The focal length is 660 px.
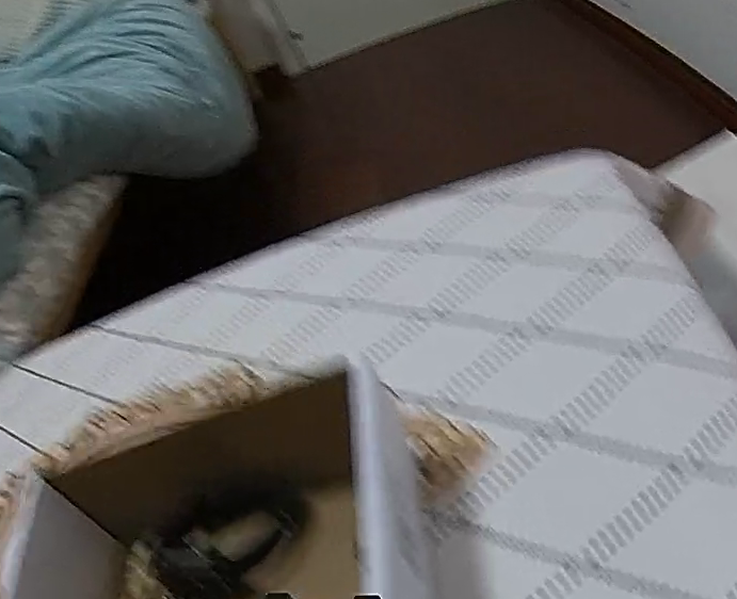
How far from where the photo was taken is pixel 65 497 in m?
0.302

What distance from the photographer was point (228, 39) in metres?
2.191

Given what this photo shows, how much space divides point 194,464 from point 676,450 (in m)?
0.220

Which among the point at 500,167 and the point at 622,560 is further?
the point at 500,167

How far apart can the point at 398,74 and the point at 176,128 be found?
1033 millimetres

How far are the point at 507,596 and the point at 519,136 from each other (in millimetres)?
1299

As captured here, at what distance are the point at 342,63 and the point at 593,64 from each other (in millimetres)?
937

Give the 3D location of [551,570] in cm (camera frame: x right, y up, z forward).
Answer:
(7.5, -10.4, 23.8)

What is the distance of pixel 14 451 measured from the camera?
449 millimetres

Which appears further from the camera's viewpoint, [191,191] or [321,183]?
[191,191]

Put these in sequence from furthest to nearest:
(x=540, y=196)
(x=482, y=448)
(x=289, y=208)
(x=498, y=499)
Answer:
1. (x=289, y=208)
2. (x=540, y=196)
3. (x=482, y=448)
4. (x=498, y=499)

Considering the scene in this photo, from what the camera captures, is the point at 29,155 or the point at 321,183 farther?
the point at 321,183

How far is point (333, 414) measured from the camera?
282mm

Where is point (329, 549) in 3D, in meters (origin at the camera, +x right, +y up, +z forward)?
(-0.017, -0.113, 0.283)

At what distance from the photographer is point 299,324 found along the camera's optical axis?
419 millimetres

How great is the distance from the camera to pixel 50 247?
2.601 ft

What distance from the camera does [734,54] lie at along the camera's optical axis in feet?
3.340

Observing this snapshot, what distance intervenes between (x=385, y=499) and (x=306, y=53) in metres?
2.279

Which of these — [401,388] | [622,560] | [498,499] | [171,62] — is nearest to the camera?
[622,560]

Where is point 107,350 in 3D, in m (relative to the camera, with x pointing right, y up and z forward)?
(-0.207, -0.035, 0.495)

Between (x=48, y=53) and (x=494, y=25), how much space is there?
1.350 metres

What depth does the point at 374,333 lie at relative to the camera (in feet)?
1.265

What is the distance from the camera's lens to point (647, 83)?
1.419 meters
